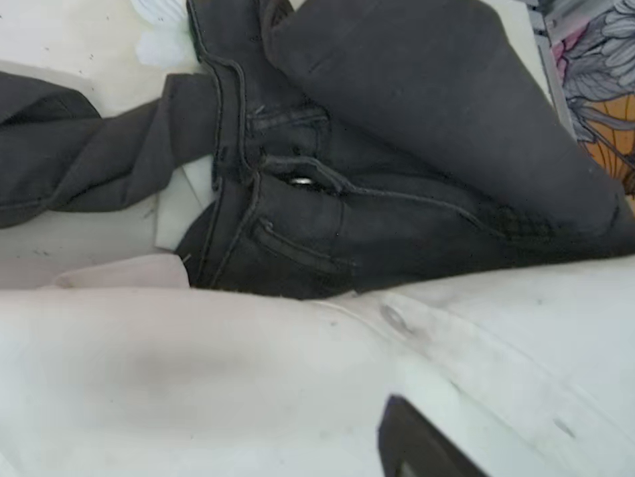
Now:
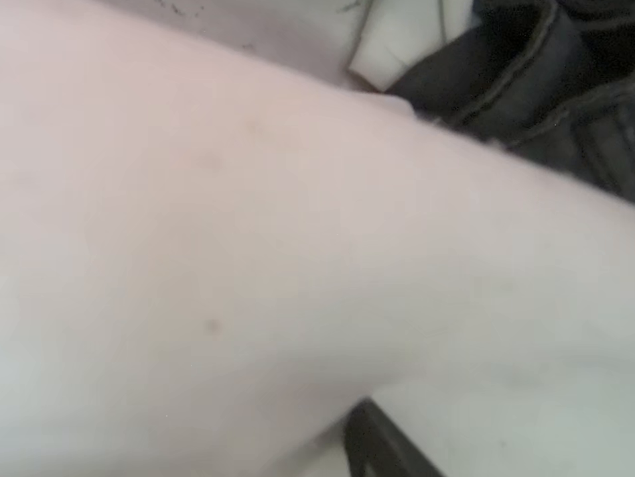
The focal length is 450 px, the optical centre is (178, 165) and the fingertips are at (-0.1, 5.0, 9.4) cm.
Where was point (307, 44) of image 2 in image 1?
[127, 243]
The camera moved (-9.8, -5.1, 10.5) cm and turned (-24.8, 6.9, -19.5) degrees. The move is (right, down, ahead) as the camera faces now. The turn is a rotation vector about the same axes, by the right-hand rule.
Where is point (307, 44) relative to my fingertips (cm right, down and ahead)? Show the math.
Match in image 1: (127, 243)
Lens distortion: small
Corrected for the turn = (127, 243) rotated by (24.8, -6.9, 19.5) degrees = (79, 15)
Parallax in x = 79 - 307 = -228 px
Pixels from centre = 79 - 178 = -99 px
Depth = (focal length * move right - pixels from centre * move ahead) / parallax = (450 * (-9.8) - (-99) * 10.5) / (-228) = (-4410 - (-1039.5)) / (-228) = -3370.5 / (-228) = 14.8 cm
Right of the camera ~ 4.2 cm
Down from the camera ~ -3.7 cm
From the fingertips = (right, down, depth) - fingertips = (4.2, -3.7, 14.8) - (-0.1, 5.0, 9.4) = (4.3, -8.7, 5.4) cm
Between the fingers? no
